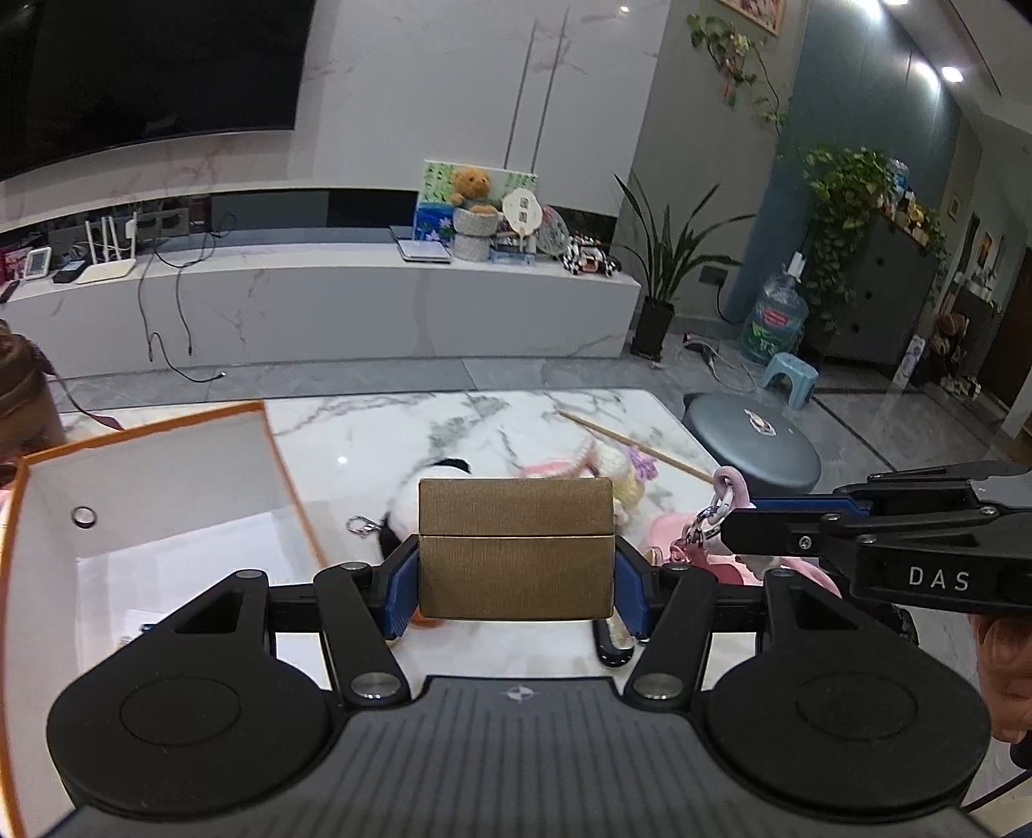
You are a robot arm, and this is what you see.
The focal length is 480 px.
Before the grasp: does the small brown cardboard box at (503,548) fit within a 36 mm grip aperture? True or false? false
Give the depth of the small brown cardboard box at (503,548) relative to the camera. 13.0 cm
